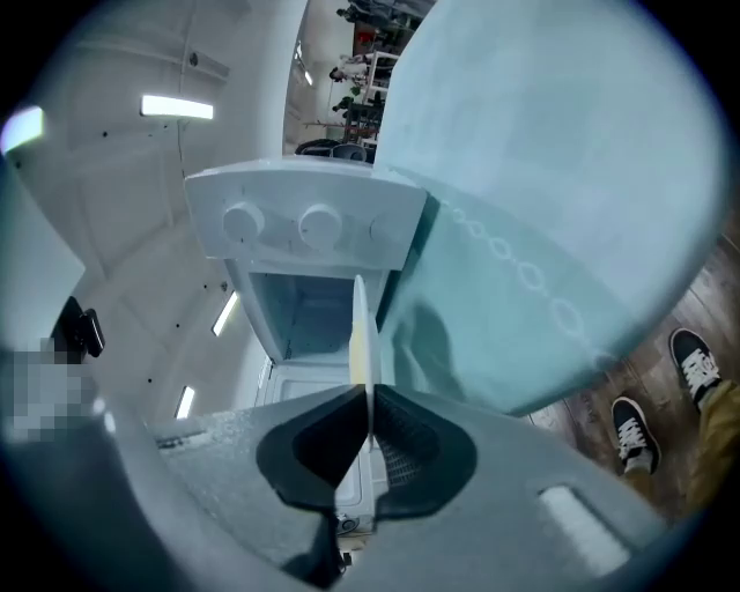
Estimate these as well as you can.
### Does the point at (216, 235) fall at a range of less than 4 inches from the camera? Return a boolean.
False

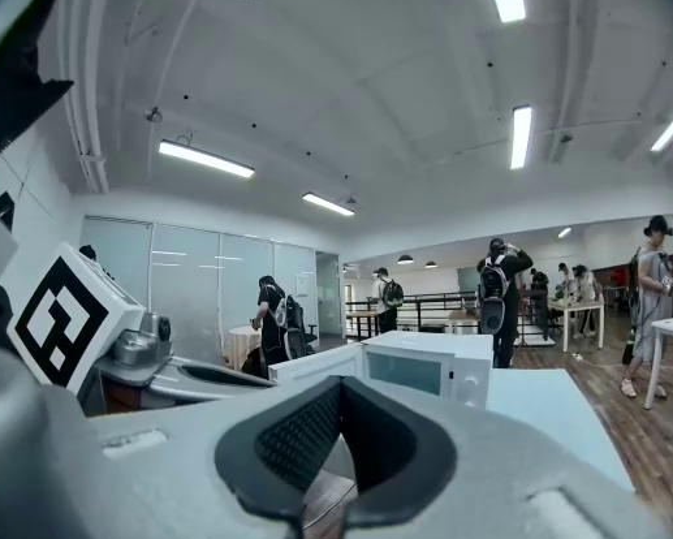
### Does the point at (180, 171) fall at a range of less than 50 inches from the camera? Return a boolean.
False

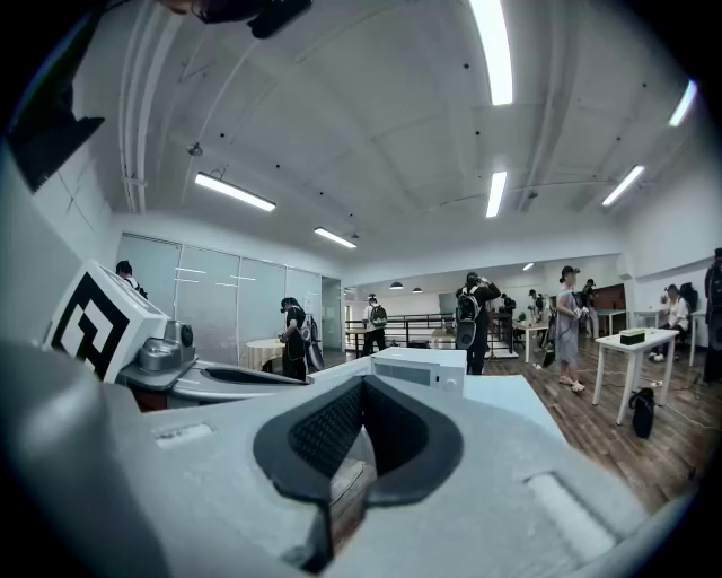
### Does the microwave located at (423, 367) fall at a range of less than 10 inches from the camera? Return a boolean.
False

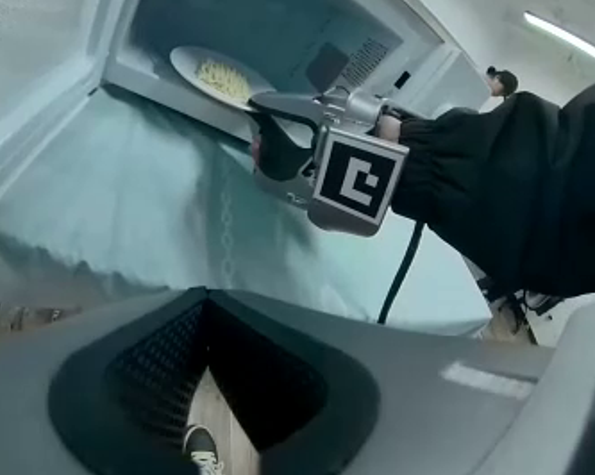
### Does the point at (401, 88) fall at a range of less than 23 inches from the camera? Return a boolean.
True

